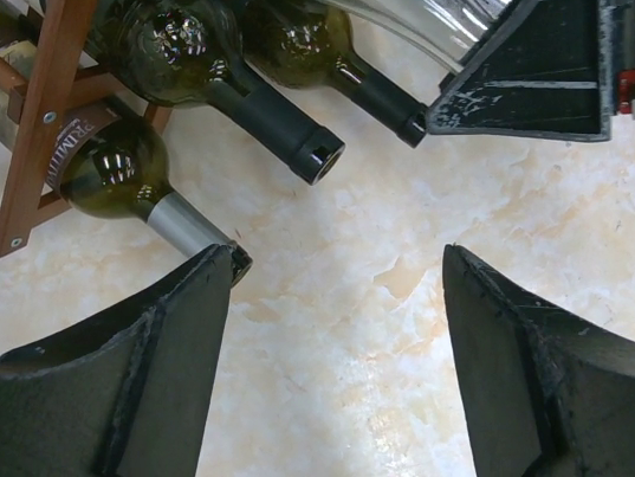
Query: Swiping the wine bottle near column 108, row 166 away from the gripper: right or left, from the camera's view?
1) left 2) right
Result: 1
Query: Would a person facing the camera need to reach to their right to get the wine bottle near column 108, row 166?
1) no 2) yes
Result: 2
